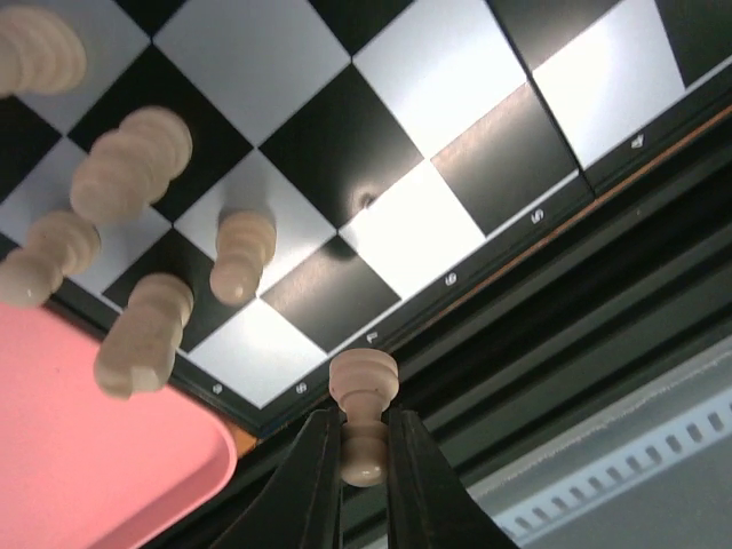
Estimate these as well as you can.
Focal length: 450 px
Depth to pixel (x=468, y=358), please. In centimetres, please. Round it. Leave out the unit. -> 19
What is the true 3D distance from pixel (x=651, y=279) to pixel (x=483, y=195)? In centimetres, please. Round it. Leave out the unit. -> 9
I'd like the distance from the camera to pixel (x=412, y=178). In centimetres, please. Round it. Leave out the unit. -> 12
